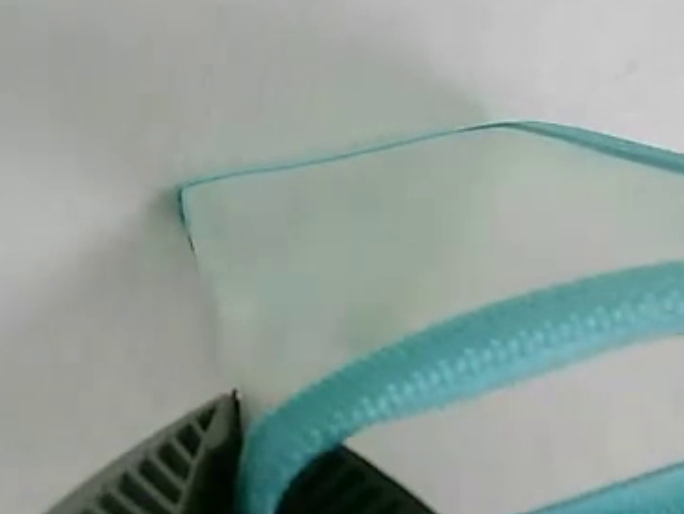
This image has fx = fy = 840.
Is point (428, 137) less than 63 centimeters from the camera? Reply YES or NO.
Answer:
YES
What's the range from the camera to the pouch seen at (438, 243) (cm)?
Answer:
26.9
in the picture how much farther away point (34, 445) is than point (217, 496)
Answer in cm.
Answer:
15.6
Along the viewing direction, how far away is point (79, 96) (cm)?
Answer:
28.5
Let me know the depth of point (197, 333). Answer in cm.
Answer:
28.3
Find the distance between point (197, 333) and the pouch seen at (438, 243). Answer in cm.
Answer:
8.6
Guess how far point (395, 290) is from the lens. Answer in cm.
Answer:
26.3
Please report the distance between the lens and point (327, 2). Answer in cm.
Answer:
29.8
